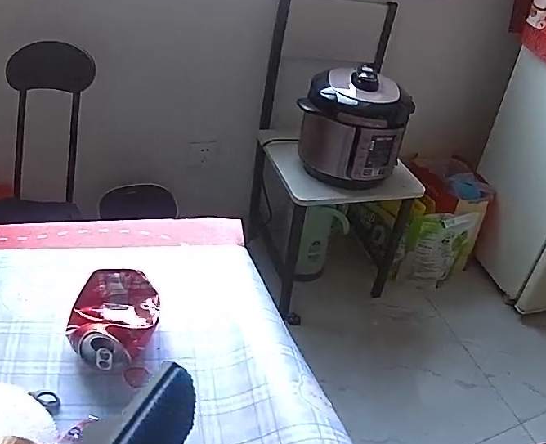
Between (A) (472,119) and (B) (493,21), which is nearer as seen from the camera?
(B) (493,21)

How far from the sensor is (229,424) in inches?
16.34

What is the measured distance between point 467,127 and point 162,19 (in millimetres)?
1152

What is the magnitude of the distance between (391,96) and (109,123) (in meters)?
0.782

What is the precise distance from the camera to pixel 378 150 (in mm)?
1202

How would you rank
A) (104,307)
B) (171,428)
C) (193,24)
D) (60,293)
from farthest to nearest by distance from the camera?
1. (193,24)
2. (60,293)
3. (104,307)
4. (171,428)

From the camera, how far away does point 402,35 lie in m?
1.458

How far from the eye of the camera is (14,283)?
523 mm

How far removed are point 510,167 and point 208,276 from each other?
51.64 inches

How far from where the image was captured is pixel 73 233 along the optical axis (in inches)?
23.62

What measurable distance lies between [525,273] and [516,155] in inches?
15.55

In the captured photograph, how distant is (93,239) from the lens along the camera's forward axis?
23.32 inches

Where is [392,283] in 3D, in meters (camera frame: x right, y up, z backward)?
(0.397, -0.205, -1.640)

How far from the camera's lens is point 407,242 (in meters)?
1.565

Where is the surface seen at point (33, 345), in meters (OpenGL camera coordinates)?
(-0.249, -0.120, -0.460)

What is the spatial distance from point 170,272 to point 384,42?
1.157m

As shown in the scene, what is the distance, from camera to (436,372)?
4.450ft

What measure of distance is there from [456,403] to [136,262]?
41.69 inches

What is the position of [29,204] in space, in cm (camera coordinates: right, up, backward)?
(-59.4, 4.3, -110.9)

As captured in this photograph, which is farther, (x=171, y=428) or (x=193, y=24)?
(x=193, y=24)

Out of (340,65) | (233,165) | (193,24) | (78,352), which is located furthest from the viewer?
(233,165)

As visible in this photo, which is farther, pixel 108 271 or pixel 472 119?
pixel 472 119

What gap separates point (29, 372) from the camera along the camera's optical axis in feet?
1.429
